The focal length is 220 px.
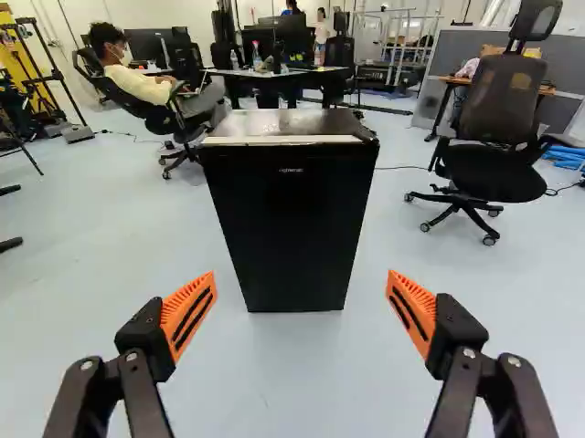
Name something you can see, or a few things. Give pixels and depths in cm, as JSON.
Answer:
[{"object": "black fridge", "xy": [288, 228], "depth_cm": 71.3}]

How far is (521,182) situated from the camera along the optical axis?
1.12 m

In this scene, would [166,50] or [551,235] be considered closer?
[551,235]

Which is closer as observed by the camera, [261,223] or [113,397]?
[113,397]

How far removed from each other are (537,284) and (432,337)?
1.64 meters

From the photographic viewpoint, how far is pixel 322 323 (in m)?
1.00

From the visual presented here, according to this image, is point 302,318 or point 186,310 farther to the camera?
point 302,318

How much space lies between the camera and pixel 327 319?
101.4 cm

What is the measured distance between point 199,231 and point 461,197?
1.78 m

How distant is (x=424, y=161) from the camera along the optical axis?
7.828 ft

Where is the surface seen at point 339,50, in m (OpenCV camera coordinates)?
(0.453, -2.167, 2.628)

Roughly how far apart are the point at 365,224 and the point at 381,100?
462.7 cm

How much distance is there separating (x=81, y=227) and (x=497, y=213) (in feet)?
10.17

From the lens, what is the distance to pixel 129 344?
105 mm

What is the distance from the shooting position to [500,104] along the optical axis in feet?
4.04

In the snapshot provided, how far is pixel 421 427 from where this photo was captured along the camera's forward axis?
0.73 metres

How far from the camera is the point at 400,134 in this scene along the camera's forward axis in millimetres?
3138

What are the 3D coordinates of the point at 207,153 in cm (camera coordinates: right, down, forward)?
(-24.1, -19.0, 55.4)
